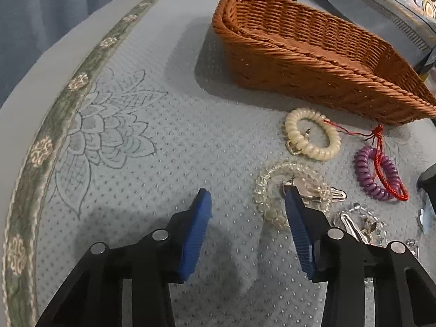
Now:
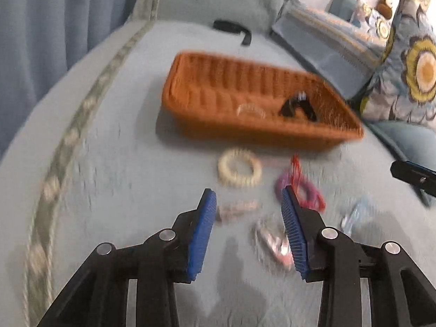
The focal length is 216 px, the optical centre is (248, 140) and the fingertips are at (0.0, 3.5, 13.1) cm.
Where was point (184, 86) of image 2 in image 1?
[236, 22]
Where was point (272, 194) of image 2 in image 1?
[352, 171]
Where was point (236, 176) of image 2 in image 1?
[310, 141]
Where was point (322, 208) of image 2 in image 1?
[405, 197]
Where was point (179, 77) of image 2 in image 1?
[233, 8]
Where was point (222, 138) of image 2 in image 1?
[286, 90]
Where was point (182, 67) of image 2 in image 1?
out of view
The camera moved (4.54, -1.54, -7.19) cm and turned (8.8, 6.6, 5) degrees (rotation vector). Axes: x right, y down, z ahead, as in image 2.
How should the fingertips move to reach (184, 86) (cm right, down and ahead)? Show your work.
Same point in image 1: (236, 22)
Lens distortion: too large to triangulate
Estimated depth ≈ 32.1 cm
Right of the camera ≈ -10.1 cm
Down from the camera ≈ -8.5 cm
Offset = (right, down, depth) − fingertips = (-10.1, -8.5, 32.1) − (0.0, 3.5, 13.1) = (-10.1, -12.0, 19.0) cm
Would the fingertips close on that exact spot? no
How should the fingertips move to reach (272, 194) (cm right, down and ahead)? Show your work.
Same point in image 1: (352, 171)
Lens distortion: too large to triangulate
Estimated depth ≈ 24.6 cm
Right of the camera ≈ 2.7 cm
Down from the camera ≈ 6.3 cm
Offset = (right, down, depth) − fingertips = (2.7, 6.3, 24.6) − (0.0, 3.5, 13.1) = (2.7, 2.8, 11.5) cm
Would the fingertips close on that exact spot? no
